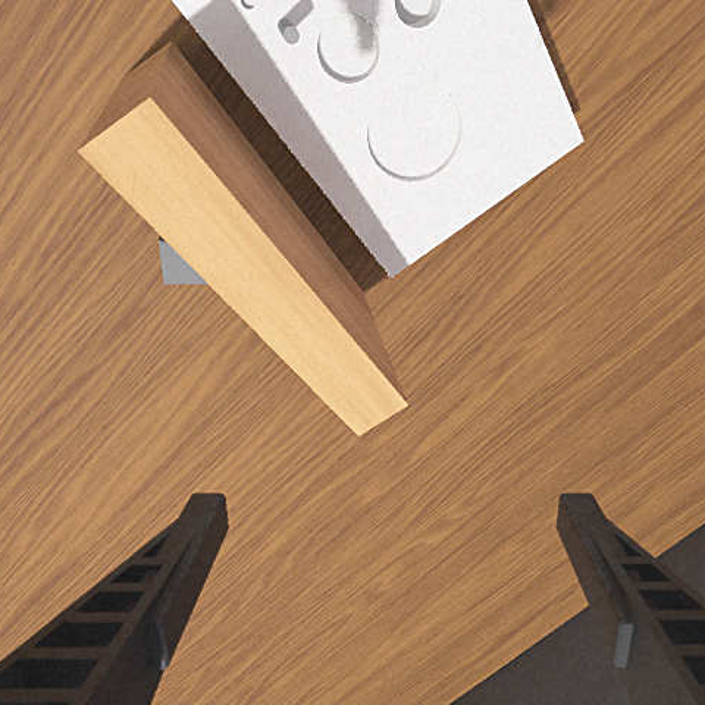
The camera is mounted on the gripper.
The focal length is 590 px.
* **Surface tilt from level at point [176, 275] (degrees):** 2 degrees
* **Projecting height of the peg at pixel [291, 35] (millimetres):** 30mm
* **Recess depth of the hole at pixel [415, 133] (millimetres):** 5mm
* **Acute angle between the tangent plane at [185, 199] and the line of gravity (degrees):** 90 degrees
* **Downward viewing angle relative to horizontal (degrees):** 53 degrees
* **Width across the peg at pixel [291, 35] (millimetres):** 7mm
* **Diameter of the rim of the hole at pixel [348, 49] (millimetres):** 31mm
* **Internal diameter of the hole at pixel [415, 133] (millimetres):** 54mm
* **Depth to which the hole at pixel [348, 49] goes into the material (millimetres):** 7mm
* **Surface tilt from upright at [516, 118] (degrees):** 90 degrees
